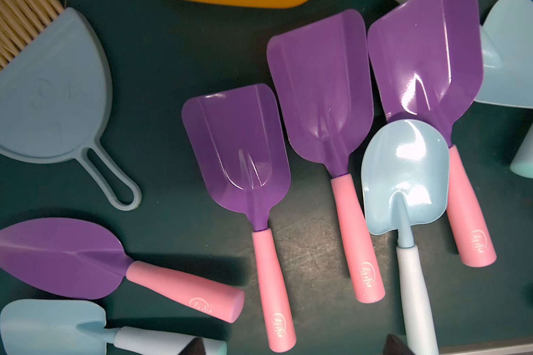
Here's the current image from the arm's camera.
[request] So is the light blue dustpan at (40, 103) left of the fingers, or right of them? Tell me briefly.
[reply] Left, as far as I can tell.
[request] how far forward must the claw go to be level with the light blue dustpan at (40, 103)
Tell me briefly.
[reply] Estimated 0.121 m.
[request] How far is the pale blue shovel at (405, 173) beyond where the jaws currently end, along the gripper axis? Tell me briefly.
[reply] Close to 0.114 m.
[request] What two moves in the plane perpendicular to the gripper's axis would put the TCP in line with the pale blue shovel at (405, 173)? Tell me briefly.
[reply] 0.090 m right and 0.026 m up, roughly.
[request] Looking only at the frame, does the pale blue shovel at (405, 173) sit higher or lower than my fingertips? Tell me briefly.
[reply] In the frame, the pale blue shovel at (405, 173) appears higher than the fingertips.
